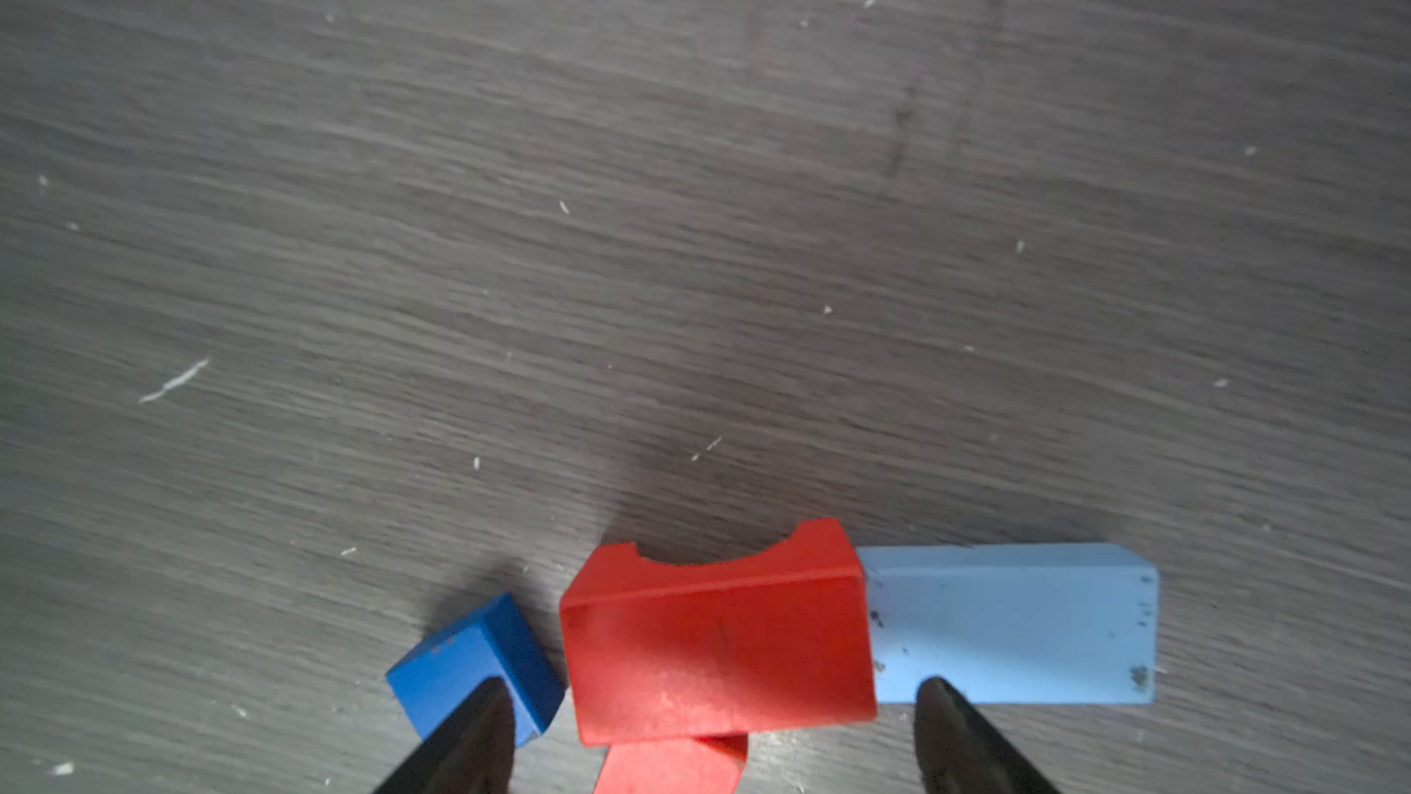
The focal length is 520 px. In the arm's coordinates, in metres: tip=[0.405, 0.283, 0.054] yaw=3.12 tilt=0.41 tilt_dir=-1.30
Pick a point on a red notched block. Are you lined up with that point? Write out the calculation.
Red notched block: pixel (733, 647)
Going straight down, the gripper lands at: (720, 675)
Gap right in the picture ≈ 0.003 m
Gap up in the picture ≈ 0.005 m
Picture right, in the arm's axes = (cos(yaw), sin(yaw)) = (cos(3.12), sin(3.12)) = (-1.000, 0.022)
Picture up, in the arm's axes = (-sin(yaw), cos(yaw)) = (-0.022, -1.000)
Move = gap right × picture right + gap up × picture up = 0.003 × (-1.000, 0.022) + 0.005 × (-0.022, -1.000) = (-0.003, -0.005) m
New position = tip + move = (0.405, 0.283) + (-0.003, -0.005) = (0.402, 0.278) m
Length of the move = √((-0.003)² + (-0.005)²) = 0.006 m
Lined up (within 0.02 m)? 0.006 < 0.02, so yes
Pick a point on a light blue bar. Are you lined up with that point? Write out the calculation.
Light blue bar: pixel (1029, 621)
Going straight down, the gripper lands at: (720, 675)
Gap right in the picture ≈ 0.063 m
Gap up in the picture ≈ 0.005 m
Picture right, in the arm's axes = (cos(yaw), sin(yaw)) = (cos(3.12), sin(3.12)) = (-1.000, 0.022)
Picture up, in the arm's axes = (-sin(yaw), cos(yaw)) = (-0.022, -1.000)
Move = gap right × picture right + gap up × picture up = 0.063 × (-1.000, 0.022) + 0.005 × (-0.022, -1.000) = (-0.063, -0.004) m
New position = tip + move = (0.405, 0.283) + (-0.063, -0.004) = (0.342, 0.279) m
Length of the move = √((-0.063)² + (-0.004)²) = 0.063 m
Lined up (within 0.02 m)? 0.063 ≥ 0.02, so no
